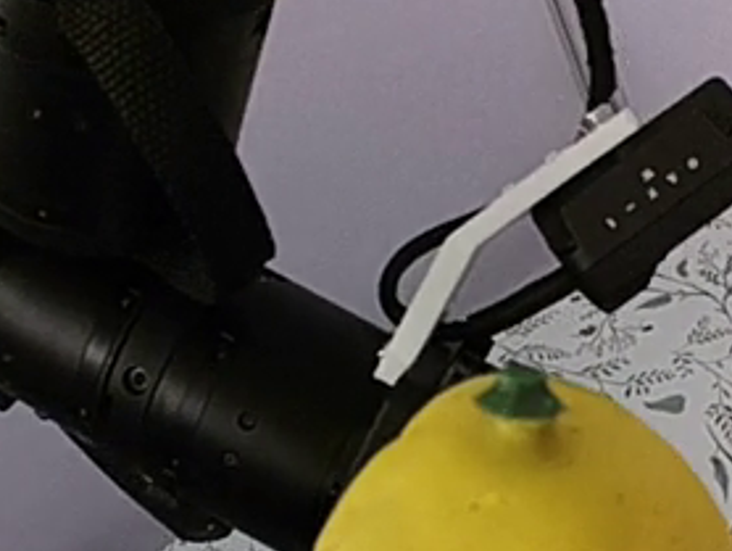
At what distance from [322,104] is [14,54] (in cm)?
60.0

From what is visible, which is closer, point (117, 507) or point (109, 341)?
point (109, 341)

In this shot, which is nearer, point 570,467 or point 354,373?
point 570,467

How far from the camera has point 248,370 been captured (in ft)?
0.60

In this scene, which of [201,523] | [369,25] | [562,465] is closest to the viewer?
[562,465]

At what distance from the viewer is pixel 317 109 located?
0.73m

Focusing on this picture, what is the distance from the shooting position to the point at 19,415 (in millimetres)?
710

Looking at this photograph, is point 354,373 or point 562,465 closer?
point 562,465

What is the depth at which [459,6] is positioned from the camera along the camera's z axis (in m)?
0.76

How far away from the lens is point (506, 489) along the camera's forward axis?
0.216 feet

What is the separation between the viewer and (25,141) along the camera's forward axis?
156mm

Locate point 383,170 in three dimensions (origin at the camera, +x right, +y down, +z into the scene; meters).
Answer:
(0.014, -0.091, 0.777)

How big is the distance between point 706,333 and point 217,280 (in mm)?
554

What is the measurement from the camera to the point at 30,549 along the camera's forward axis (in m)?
0.75

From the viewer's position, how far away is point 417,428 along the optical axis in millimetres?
76

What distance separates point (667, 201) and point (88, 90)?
0.363 ft

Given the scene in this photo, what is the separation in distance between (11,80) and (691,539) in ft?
0.44

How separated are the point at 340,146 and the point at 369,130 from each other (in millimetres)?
29

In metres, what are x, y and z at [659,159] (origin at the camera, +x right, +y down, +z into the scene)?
(0.058, -0.024, 0.172)

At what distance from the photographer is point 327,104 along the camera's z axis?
2.417 ft

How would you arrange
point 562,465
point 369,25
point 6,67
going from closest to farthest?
point 562,465 < point 6,67 < point 369,25

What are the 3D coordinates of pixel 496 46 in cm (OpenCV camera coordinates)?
(11.2, -20.7, 78.4)

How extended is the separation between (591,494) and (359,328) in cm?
13.1
